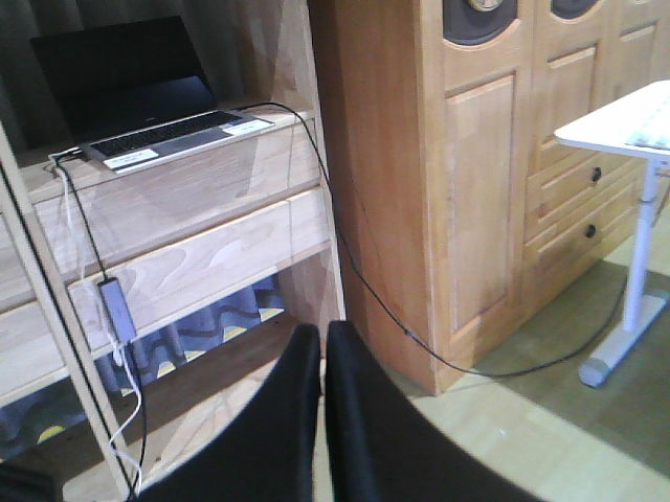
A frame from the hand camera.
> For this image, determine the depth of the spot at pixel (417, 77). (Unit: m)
Close to 1.014 metres.
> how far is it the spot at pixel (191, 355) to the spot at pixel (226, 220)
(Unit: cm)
About 64.5 centimetres, straight-line.
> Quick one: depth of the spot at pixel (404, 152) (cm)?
The camera is 111.5 centimetres from the spot at pixel (404, 152).
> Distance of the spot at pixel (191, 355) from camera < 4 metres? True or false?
true
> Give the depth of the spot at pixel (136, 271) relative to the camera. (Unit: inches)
That's 36.8 inches.
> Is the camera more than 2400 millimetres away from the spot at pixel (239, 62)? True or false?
false
